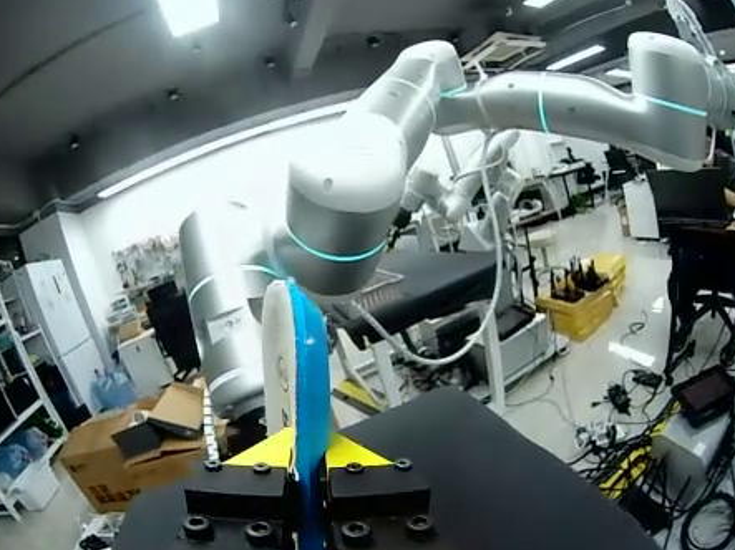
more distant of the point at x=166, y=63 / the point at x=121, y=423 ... the point at x=166, y=63
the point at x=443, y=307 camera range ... 4.1ft
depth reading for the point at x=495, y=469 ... 1.3ft
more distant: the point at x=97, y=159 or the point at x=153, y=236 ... the point at x=153, y=236
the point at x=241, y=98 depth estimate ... 12.4ft
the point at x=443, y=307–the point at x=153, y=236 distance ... 13.9ft
